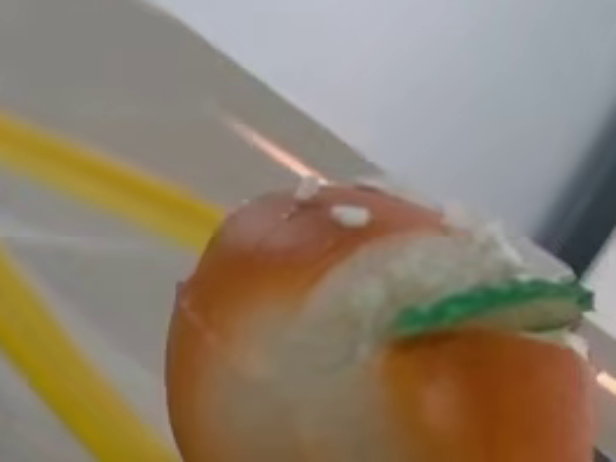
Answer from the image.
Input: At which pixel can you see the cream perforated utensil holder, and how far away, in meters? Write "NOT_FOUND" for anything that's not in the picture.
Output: NOT_FOUND
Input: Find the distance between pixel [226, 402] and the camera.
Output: 0.061 metres
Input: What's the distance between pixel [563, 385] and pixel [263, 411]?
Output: 0.020 metres
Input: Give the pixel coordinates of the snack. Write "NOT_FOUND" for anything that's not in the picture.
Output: [375, 406]
